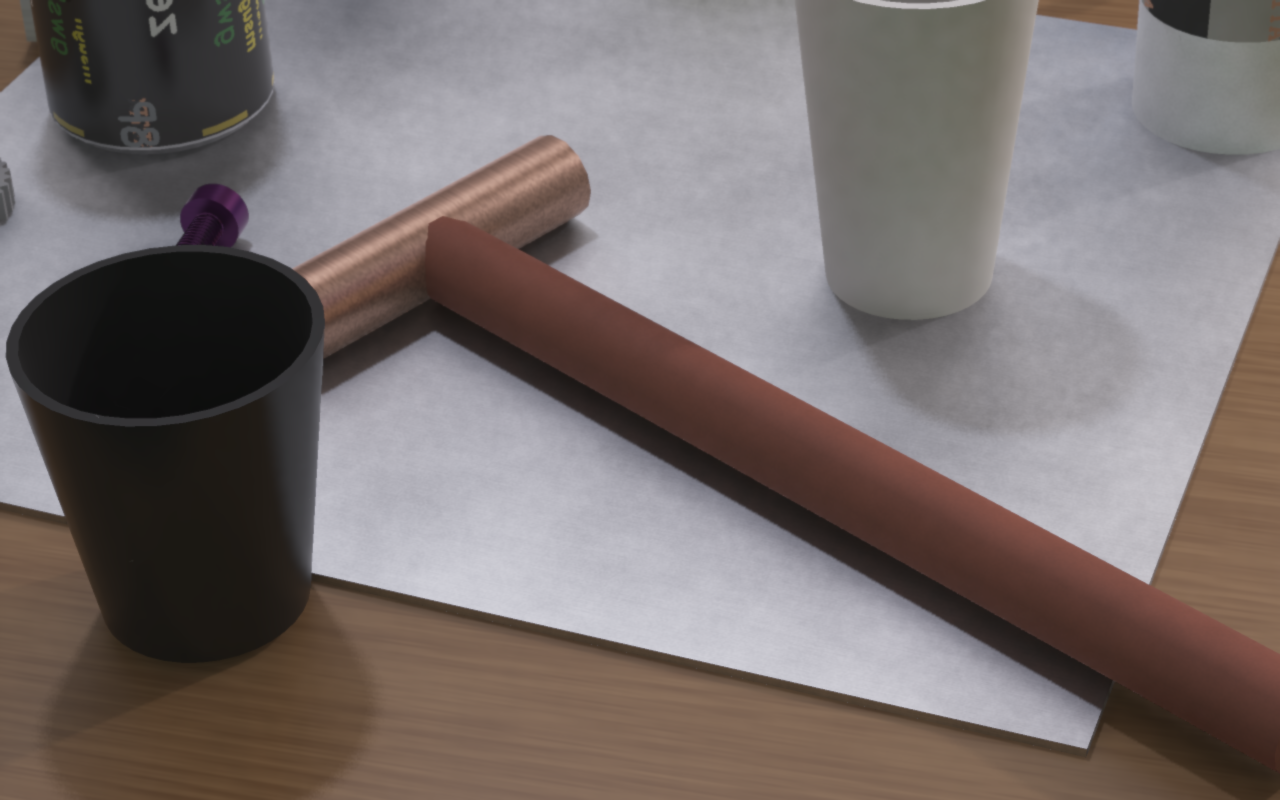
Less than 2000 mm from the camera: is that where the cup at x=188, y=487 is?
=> Yes.
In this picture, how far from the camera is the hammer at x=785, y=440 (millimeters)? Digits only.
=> 771
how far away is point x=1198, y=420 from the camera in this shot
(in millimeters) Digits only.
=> 810
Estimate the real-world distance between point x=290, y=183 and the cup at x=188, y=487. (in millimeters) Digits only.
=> 245
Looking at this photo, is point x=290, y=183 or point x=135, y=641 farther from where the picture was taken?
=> point x=290, y=183
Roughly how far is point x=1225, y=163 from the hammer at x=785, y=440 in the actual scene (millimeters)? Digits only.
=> 223
